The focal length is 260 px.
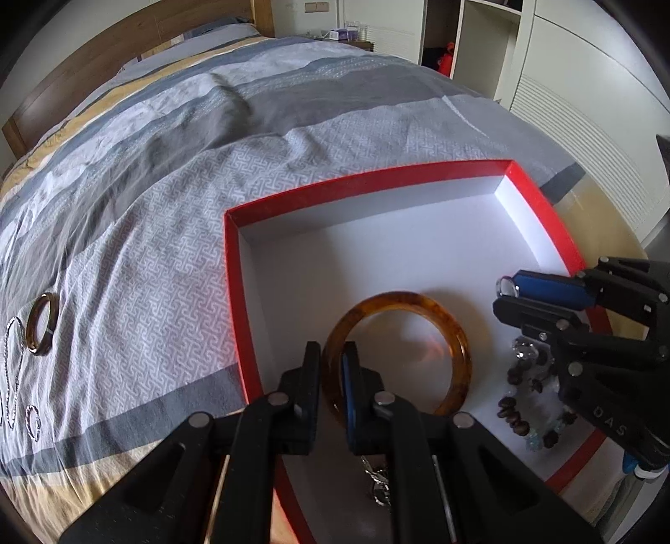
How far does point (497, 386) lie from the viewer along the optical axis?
0.12 meters

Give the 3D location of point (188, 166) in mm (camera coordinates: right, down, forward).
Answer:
(-126, -102, 185)

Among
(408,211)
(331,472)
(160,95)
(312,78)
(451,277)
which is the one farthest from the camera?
(160,95)

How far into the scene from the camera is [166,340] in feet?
0.42

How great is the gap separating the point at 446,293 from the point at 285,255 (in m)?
0.10

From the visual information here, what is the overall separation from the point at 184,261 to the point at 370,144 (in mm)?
176

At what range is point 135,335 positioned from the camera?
12.9 cm

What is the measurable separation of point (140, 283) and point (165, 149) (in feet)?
0.62

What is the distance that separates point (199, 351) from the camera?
0.13 m

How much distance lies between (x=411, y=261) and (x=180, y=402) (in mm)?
157

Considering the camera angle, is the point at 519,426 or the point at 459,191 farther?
the point at 459,191

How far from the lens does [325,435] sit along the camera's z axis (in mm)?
108

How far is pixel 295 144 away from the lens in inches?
8.02

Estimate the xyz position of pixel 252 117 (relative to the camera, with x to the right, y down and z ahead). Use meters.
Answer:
(-0.092, -0.191, 0.245)

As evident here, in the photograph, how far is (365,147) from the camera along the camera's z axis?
0.20 metres

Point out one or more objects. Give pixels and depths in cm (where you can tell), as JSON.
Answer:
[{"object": "red box", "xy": [239, 293], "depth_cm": 11.4}, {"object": "silver chain", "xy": [13, 364]}, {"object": "bead bracelet", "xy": [519, 402]}, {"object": "small hoop", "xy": [32, 423]}, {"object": "amber bangle", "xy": [454, 347]}, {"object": "brown bangle", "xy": [42, 324]}]

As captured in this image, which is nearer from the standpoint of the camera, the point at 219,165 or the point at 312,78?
the point at 219,165

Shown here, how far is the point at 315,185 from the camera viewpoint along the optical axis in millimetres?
131
